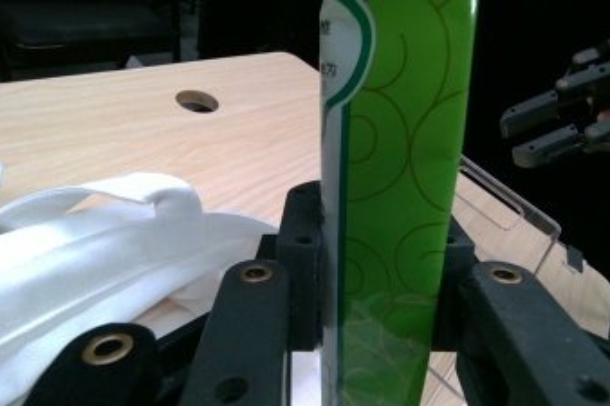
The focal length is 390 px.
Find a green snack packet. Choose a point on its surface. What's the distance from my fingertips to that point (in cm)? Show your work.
Where the fingertips would meet: at (368, 223), depth ≈ 11.2 cm
Green snack packet: at (396, 42), depth ≈ 6.0 cm
Forward = object depth - fingertip depth = 6.0 - 11.2 = -5.2 cm
Right of the fingertips ≈ 0.0 cm
Down from the fingertips ≈ -2.9 cm
Distance = √(forward² + right² + down²) = √((-5.2)² + 0.0² + (-2.9)²) = 6.0 cm
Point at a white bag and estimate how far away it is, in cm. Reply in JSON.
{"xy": [62, 271], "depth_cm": 18.5}
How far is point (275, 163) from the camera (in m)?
0.433
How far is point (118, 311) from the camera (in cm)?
20.5
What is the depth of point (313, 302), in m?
0.079
